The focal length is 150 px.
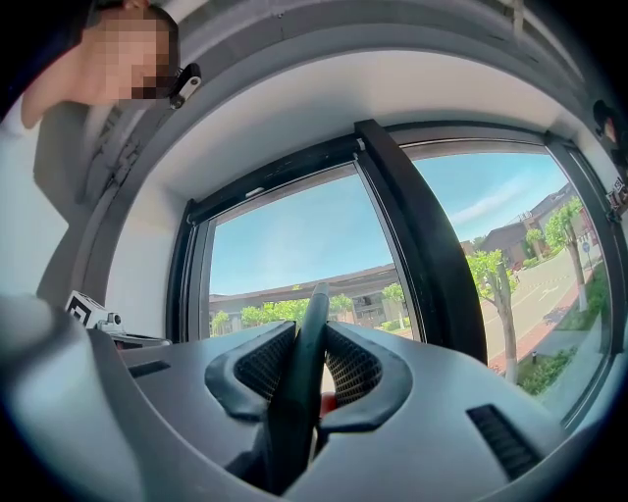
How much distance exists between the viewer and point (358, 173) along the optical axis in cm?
49.0

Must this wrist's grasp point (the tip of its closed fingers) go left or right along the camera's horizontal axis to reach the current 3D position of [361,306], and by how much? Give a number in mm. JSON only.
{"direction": "right", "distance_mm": 144}

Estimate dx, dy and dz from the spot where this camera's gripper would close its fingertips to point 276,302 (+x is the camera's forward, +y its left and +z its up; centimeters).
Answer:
(35.5, 10.7, -12.4)

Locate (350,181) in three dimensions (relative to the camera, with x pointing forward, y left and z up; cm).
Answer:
(51.7, -14.8, 24.9)

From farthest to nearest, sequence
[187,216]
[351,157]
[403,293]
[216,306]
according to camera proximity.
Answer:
[187,216]
[216,306]
[351,157]
[403,293]

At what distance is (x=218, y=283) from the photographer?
0.56m

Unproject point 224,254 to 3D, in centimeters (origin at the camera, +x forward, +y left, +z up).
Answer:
(60.9, 38.8, -2.7)

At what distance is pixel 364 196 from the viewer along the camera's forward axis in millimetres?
479

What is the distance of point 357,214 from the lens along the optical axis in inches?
18.37

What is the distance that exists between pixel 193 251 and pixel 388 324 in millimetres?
812

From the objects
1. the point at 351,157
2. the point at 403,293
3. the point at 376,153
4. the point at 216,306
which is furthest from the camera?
the point at 216,306

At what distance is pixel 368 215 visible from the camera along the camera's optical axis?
0.45m

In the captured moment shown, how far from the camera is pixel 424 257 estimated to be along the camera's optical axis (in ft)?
0.89

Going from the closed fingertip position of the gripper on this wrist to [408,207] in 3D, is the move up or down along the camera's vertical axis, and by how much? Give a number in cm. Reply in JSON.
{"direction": "up", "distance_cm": 14.9}

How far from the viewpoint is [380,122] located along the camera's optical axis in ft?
1.48

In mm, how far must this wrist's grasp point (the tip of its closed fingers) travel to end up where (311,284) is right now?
341

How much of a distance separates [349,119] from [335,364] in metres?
0.69

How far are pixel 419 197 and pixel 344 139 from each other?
37.5cm

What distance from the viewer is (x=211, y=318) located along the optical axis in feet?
1.71

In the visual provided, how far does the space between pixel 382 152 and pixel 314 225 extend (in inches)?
12.53

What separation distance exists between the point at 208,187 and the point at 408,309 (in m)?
0.95

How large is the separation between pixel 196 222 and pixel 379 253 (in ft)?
2.61

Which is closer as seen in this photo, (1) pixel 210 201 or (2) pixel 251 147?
(2) pixel 251 147

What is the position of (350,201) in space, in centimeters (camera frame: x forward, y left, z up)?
(49.0, -13.7, 16.2)

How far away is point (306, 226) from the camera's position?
514 millimetres

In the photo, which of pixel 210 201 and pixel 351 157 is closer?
pixel 351 157

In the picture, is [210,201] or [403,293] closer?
[403,293]
